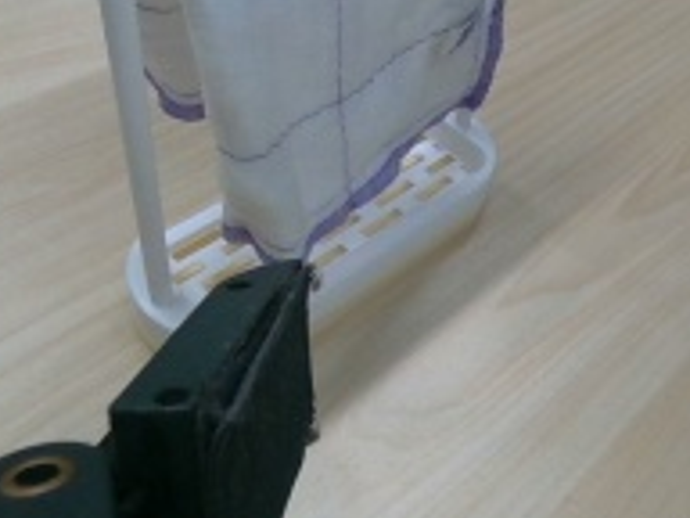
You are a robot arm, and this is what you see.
> Depth comparison between pixel (336, 300) and pixel (8, 70): which is farther?
pixel (8, 70)
> Camera-to-pixel (350, 426) range in centimeters?
about 28 centimetres
> Hey, which is nearer the camera, pixel (8, 419) or pixel (476, 257)?
pixel (8, 419)
> How far is pixel (339, 192) from me, looking through this camera in centimeters?
about 24 centimetres
> How far is pixel (206, 339) from where the picture was taken in centimeters?
about 8 centimetres
> Calculate the distance from pixel (8, 70) to pixel (8, 419). Report lengths in centimeters.
about 18 centimetres
> What's the length of the vector from pixel (339, 192) to pixel (206, 339) in centimeters?
about 17 centimetres
